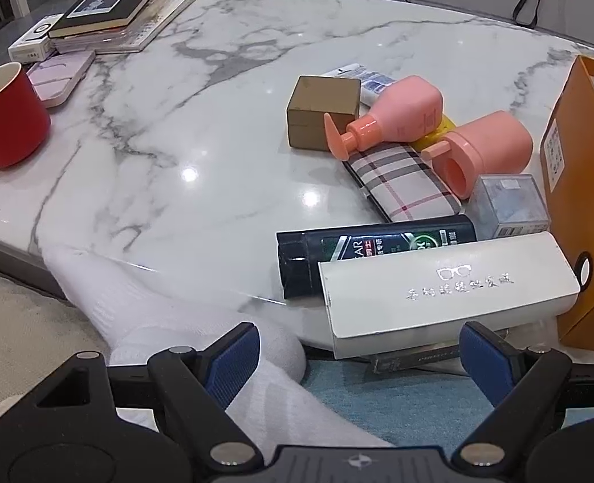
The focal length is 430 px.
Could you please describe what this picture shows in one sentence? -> A black gripper is in front of a white marble-patterned table holding assorted items, including a pink pump bottle, a plaid case, a dark tube and a white box.
How far into the scene is the pink flat case at [60, 76], counting from the camera? I need it in m. -> Looks like 0.494 metres.
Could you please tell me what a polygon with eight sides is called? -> An octagon
Where along the depth axis is the plaid case at [402, 185], counting from the camera? I need it in m. -> Looks like 0.327 metres.
How far off is the black bottle at [374, 247] from whoever took this picture? I need it in m. -> Its depth is about 0.278 metres.
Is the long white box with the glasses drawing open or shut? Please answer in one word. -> Shut
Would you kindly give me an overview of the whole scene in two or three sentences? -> The view looks over a shiny white table with grey marble veining, with the dark jaws of a gripper at the bottom edge. Toiletries, small boxes and a plaid case are gathered on the right, while a red cup and some stacked items sit on the left. Something made of white fabric is near the table's edge at the lower left.
